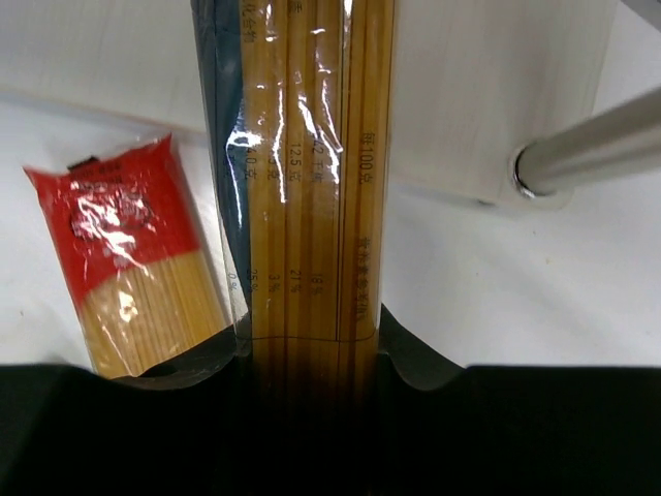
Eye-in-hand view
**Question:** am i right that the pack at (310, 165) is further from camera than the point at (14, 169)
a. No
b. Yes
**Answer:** a.

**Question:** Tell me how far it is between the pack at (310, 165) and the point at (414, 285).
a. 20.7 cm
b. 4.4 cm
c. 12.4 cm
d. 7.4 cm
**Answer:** a.

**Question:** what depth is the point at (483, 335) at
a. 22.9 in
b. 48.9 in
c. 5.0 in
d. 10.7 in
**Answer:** d.

